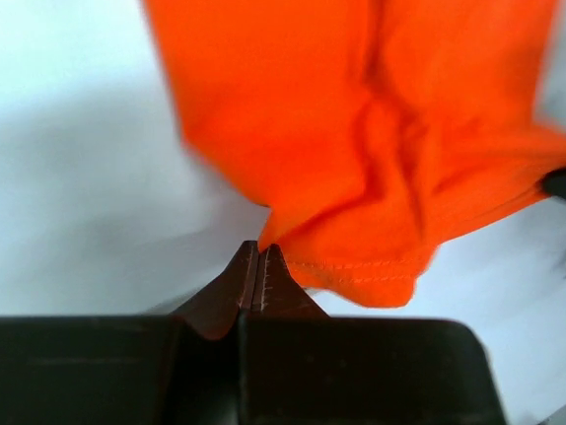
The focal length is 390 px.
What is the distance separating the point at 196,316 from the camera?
79 mm

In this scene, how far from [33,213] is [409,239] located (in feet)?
0.591

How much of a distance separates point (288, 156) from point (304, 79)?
0.034m

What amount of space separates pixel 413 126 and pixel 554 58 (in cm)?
11.2

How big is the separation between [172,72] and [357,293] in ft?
0.449

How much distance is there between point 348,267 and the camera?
7.91 inches

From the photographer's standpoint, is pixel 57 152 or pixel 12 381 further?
pixel 57 152

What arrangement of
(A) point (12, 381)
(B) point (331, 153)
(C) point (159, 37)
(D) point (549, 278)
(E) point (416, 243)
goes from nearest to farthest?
1. (A) point (12, 381)
2. (C) point (159, 37)
3. (B) point (331, 153)
4. (E) point (416, 243)
5. (D) point (549, 278)

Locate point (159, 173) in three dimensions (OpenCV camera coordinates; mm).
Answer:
(-50, -16, 156)

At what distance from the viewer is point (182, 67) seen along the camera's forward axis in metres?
0.141

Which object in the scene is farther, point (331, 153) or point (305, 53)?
point (331, 153)

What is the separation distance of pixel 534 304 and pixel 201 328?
43.2cm

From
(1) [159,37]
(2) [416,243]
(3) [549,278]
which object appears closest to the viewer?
(1) [159,37]

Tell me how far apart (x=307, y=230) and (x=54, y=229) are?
10.8cm

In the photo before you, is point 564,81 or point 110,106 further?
point 564,81

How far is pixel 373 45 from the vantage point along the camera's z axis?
0.176 m

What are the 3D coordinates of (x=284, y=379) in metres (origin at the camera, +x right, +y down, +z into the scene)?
(0.000, 0.013, 0.031)

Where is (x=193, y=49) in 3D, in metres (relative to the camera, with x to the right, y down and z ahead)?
(-0.033, -0.059, 0.140)

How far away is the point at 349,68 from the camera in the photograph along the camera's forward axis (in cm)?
17.4

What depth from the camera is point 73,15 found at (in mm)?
119

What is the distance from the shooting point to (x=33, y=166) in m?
0.134

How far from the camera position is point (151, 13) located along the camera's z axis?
12.8 cm

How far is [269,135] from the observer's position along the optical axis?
16.8 centimetres
